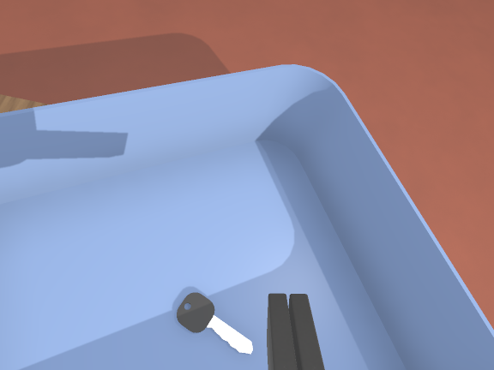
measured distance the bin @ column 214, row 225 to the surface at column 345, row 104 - 11.5 centimetres.
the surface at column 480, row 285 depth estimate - 23.7 centimetres.
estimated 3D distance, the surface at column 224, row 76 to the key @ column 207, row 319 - 14.1 centimetres.
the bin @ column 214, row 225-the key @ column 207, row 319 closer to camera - The key.
